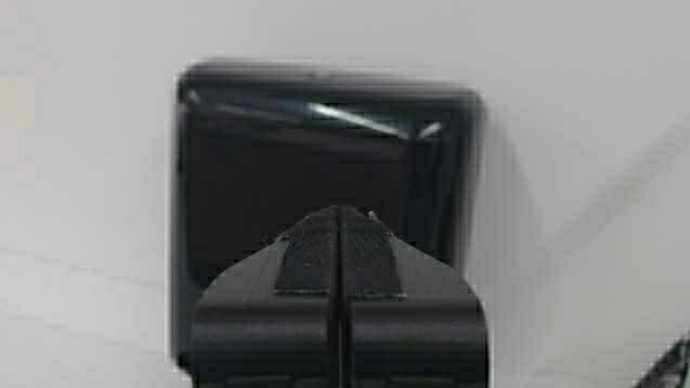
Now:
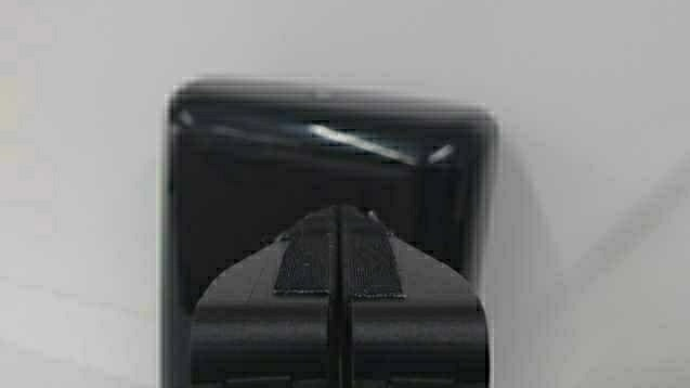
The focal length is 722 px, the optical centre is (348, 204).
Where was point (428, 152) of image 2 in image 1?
[419, 126]
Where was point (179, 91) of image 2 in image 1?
[187, 74]
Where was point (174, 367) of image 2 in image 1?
[183, 331]
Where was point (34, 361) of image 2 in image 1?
[47, 329]
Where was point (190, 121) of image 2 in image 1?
[198, 101]
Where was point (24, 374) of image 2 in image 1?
[38, 341]
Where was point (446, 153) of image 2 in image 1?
[437, 128]
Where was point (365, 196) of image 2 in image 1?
[360, 171]
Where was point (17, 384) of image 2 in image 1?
[33, 350]
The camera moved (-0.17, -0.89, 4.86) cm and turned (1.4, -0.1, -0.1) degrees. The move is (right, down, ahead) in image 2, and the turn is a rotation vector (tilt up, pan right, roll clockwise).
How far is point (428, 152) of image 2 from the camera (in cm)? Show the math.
In image 1: (419, 126)
Lens distortion: small
Corrected for the turn = (419, 126) rotated by (-1.4, 0.1, 0.1) degrees = (420, 144)
Disparity in x = 420 − 428 = -8 px, too small to triangulate
Estimated depth ≈ 60.5 cm
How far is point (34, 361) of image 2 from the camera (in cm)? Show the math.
In image 1: (47, 329)
Lens distortion: small
Corrected for the turn = (47, 329) rotated by (-1.4, 0.1, 0.1) degrees = (47, 347)
Disparity in y = 347 − 361 = -14 px
Pixels from centre = 347 − 204 = 143 px
Depth = (focal length × move down − pixels from centre × move ahead) ÷ disparity = (722 × (-0.89) − 143 × 4.86) ÷ (-14) = (-642.58 − 694.98) ÷ (-14) = -1337.56 ÷ (-14) = 95.5 cm
